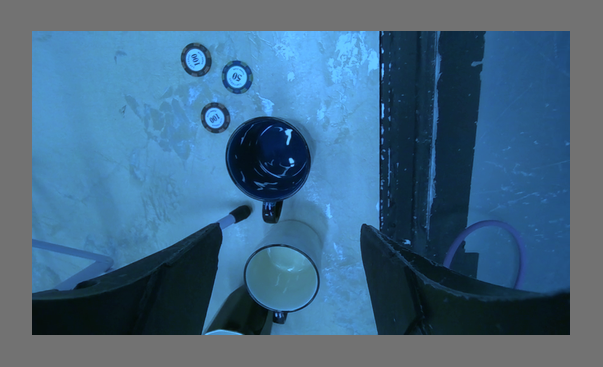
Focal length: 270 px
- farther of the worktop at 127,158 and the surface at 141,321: The worktop at 127,158.
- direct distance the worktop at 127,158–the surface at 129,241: 0.14 m.
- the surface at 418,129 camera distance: 0.33 m.
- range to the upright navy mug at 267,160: 0.36 m.
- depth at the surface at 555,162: 0.32 m.
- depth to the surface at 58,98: 0.38 m.
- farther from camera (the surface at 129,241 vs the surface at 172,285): The surface at 129,241.
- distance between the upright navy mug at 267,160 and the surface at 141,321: 0.30 m.
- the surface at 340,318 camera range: 0.42 m.
